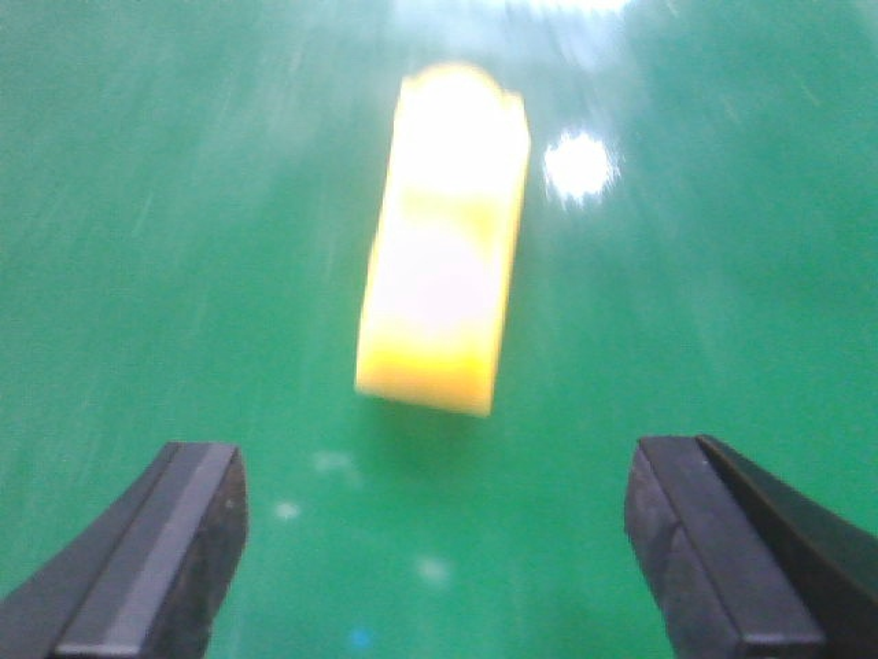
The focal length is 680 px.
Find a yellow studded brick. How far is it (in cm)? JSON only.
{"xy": [442, 247], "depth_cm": 17.2}
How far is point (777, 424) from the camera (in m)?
0.195
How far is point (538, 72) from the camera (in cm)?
20.7
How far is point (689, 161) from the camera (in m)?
0.204
